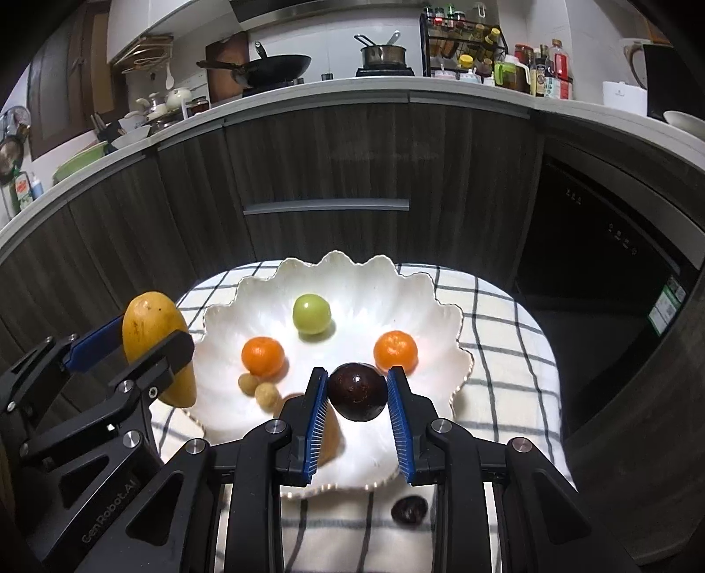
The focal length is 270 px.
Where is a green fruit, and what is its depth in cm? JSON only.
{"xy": [312, 313], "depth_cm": 30.6}
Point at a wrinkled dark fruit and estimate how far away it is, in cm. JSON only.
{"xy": [409, 509], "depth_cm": 16.6}
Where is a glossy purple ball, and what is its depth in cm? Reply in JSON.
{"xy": [358, 391], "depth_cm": 10.9}
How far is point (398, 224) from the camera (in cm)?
85.2
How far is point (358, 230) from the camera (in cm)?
88.9
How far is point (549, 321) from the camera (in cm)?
61.1
